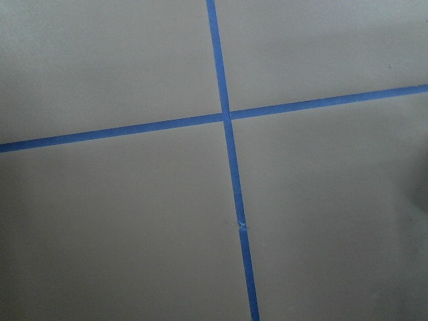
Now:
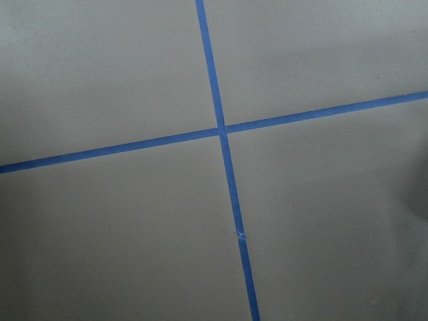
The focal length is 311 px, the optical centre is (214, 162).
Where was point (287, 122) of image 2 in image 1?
[294, 110]
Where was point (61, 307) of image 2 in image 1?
[52, 297]
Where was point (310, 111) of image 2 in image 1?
[318, 99]
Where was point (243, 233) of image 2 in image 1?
[244, 223]
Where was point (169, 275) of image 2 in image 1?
[166, 265]
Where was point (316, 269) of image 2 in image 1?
[318, 262]
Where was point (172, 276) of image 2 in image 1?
[169, 266]
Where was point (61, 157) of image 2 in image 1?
[55, 139]
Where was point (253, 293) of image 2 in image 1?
[253, 286]
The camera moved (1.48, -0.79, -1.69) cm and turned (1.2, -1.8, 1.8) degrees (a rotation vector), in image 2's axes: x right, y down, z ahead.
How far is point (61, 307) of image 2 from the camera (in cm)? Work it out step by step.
In image 1: (52, 297)
Lens distortion: small
Corrected for the turn = (52, 297) rotated by (-1.2, 1.8, -1.8) degrees = (67, 308)
Disparity in x = 67 - 61 = 6 px, too small to triangulate
Depth ~ 39.8 cm
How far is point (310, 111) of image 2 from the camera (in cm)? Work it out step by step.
In image 1: (318, 99)
Lens distortion: small
Corrected for the turn = (318, 99) rotated by (-1.2, 1.8, -1.8) degrees = (327, 102)
Disparity in x = 327 - 310 = 17 px
Pixels from centre = 327 - 214 = 113 px
Depth = (focal length * move right - pixels from centre * move ahead) / disparity = (311 * 1.48 - 113 * (-1.69)) / 17 = (460.28 - (-190.97)) / 17 = 651.25 / 17 = 38.3 cm
